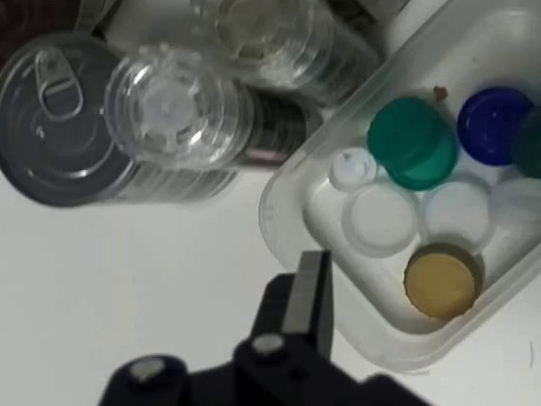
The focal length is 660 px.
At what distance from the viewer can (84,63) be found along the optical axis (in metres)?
0.294

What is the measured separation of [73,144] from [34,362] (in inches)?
7.54

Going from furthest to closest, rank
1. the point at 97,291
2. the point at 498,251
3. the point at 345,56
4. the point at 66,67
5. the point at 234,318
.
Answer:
the point at 97,291
the point at 234,318
the point at 498,251
the point at 66,67
the point at 345,56

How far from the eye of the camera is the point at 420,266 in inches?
12.63

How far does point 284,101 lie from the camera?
30.4 centimetres

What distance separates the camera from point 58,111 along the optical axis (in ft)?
0.978

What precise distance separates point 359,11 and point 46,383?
0.289 m

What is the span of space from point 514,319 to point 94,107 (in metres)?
0.222

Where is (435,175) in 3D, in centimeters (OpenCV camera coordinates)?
(8.3, -1.4, 32.3)

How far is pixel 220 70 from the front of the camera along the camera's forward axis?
9.63 inches

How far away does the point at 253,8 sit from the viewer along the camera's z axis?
0.240 m

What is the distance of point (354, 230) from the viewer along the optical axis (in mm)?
350

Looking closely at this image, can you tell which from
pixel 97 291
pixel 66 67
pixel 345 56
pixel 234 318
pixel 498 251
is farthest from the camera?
pixel 97 291

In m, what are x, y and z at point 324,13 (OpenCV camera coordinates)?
(0.021, -0.073, 0.251)

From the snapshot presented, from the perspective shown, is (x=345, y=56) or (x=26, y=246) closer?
(x=345, y=56)

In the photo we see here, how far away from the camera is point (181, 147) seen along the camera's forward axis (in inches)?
9.85

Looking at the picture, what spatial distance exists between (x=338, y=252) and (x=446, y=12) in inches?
5.48

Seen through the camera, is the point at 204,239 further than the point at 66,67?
Yes

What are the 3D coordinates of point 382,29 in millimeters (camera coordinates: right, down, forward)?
(60, -93, 347)

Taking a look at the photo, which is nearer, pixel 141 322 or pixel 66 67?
pixel 66 67

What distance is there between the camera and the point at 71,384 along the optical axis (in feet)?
1.382

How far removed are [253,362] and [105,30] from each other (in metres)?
0.335

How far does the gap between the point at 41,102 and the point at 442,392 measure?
23.6 cm
